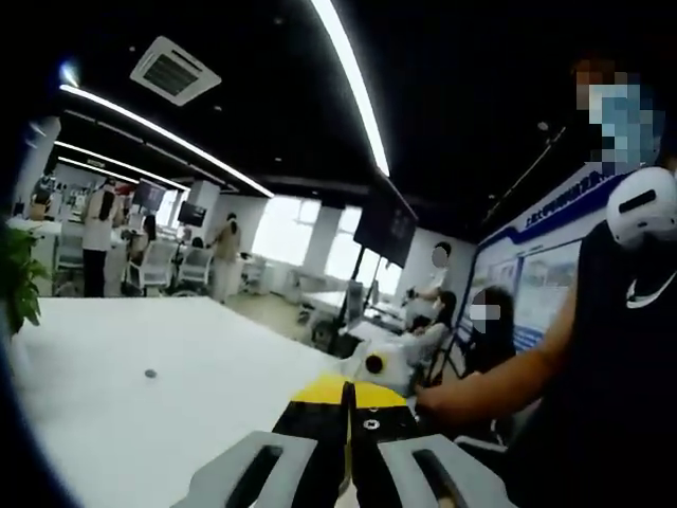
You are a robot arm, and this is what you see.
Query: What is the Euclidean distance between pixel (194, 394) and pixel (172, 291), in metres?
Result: 3.062 metres
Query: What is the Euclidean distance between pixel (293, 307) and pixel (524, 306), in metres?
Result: 3.982 metres
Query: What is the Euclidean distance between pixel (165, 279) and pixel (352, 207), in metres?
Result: 4.021 metres
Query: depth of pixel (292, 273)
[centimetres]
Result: 482.0 centimetres
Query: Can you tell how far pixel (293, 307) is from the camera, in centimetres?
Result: 444.5 centimetres
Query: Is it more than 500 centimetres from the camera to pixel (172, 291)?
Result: no
